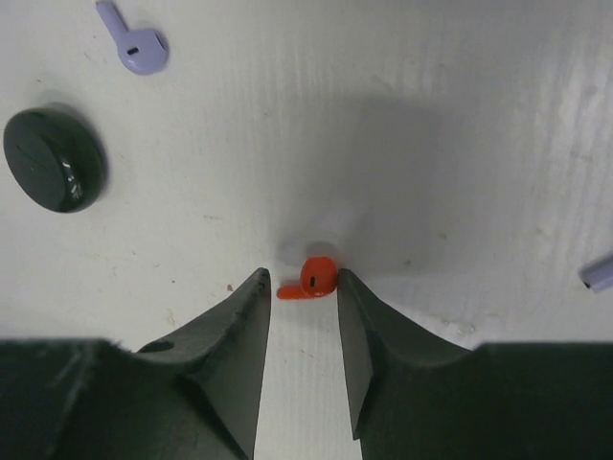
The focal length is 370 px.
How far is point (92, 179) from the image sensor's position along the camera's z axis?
17.0 centimetres

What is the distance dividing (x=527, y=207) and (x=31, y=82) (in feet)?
0.71

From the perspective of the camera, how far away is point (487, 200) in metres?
0.12

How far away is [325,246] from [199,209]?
60 millimetres

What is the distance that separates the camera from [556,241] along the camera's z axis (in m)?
0.12

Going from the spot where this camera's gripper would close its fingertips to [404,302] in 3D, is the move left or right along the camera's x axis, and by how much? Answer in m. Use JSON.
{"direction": "right", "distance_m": 0.039}

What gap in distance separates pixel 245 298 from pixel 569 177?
0.10 meters

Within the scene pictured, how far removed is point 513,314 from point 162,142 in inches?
6.05

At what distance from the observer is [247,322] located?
0.300 ft

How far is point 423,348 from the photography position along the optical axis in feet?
0.24

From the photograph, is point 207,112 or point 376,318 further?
point 207,112

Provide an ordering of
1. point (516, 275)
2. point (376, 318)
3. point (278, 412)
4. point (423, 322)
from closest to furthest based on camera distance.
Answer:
point (376, 318)
point (516, 275)
point (423, 322)
point (278, 412)

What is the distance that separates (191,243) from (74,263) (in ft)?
0.31

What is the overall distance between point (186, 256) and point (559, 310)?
6.13 inches

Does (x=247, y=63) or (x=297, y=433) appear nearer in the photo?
(x=247, y=63)

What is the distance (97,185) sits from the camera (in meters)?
0.17

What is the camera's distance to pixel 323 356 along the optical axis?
0.17 m

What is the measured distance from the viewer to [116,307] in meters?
0.22

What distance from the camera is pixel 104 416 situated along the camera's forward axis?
3.4 cm

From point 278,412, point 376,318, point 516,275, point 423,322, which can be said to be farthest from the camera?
point 278,412

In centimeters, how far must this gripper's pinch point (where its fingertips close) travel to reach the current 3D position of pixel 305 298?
1.6

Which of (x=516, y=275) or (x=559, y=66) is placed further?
(x=516, y=275)

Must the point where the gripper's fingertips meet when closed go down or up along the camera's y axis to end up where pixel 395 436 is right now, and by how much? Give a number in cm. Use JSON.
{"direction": "down", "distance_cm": 1.8}

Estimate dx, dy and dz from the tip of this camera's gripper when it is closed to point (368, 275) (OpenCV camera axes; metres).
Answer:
(0.025, -0.001, -0.003)

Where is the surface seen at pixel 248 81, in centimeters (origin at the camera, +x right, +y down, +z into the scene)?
(-2.1, -5.4, 13.3)

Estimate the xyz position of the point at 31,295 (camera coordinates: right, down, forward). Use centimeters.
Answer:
(-19.3, 4.4, 25.8)

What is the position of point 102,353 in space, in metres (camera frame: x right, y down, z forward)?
(-0.019, 0.011, 0.034)
